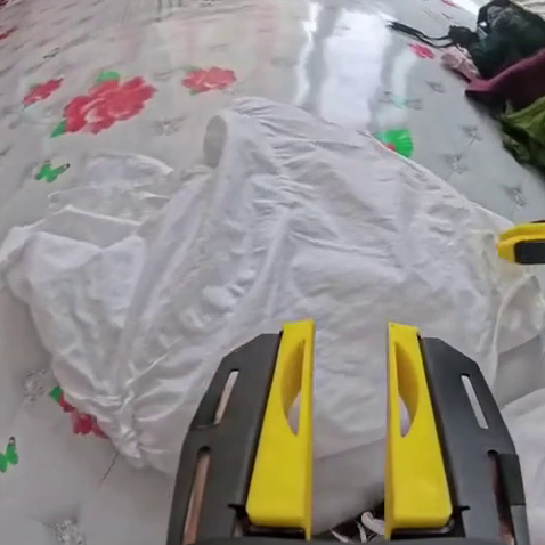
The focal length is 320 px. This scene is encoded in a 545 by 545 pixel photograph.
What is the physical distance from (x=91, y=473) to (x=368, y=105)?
0.655 m

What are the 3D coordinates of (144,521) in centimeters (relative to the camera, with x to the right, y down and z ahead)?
(-14.1, 22.7, 24.4)

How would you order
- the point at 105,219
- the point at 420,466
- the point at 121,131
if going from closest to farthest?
the point at 420,466
the point at 105,219
the point at 121,131

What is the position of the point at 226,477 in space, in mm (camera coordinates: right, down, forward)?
(-13, 46, 65)

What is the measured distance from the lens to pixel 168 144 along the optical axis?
0.452 metres

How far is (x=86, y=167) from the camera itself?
1.422 feet

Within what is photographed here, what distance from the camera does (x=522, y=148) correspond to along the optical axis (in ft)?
1.658

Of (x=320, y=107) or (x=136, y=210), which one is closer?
(x=136, y=210)

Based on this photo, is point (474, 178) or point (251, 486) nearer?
point (251, 486)

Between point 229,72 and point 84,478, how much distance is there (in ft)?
2.071

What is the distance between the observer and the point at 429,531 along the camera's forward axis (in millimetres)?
46

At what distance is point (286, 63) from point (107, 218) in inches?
17.13

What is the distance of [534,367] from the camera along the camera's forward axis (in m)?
0.321

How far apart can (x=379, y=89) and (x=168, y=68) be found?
0.397 m

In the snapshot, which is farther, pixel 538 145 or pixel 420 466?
pixel 538 145

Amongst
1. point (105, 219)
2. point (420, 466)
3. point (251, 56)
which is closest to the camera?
point (420, 466)

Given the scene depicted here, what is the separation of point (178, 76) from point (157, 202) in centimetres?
29.4

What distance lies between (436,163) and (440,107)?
7.49 inches

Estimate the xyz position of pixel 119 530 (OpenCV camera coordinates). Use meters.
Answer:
(-0.170, 0.236, 0.237)

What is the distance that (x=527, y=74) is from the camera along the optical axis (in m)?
0.477

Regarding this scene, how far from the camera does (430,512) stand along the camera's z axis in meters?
0.048

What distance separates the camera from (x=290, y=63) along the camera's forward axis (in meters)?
0.568

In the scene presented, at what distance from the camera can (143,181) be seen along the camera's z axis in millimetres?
421
